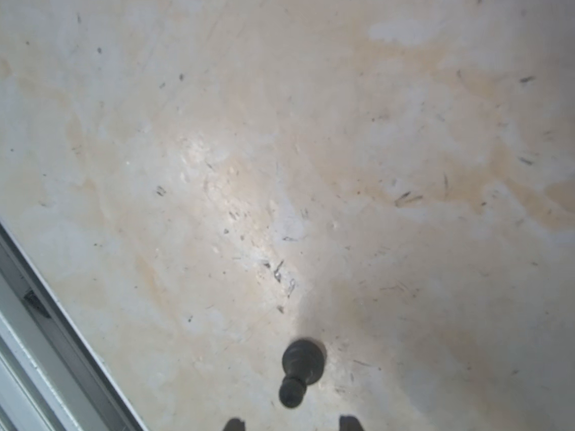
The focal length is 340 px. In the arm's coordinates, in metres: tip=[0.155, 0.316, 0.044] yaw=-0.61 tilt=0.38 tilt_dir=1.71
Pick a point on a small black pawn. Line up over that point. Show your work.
Small black pawn: pixel (304, 360)
Going straight down, the gripper lands at: (308, 384)
Offset right in the image: about -0.004 m
Offset up in the image: about 0.004 m
Image right, in the arm's axes = (cos(yaw), sin(yaw)) = (cos(-0.61), sin(-0.61)) = (0.820, -0.573)
Image up, in the arm's axes = (-sin(yaw), cos(yaw)) = (0.573, 0.820)
Move = offset right * image right + offset up * image up = -0.004 * (0.820, -0.573) + 0.004 * (0.573, 0.820) = (-0.001, 0.006) m
Target = tip + move = (0.155, 0.316) + (-0.001, 0.006) = (0.154, 0.322) m
Distance to move = sqrt((-0.001)^2 + 0.006^2) = 0.006 m
Already lined up (within 0.02 m)? 0.006 < 0.02, so yes
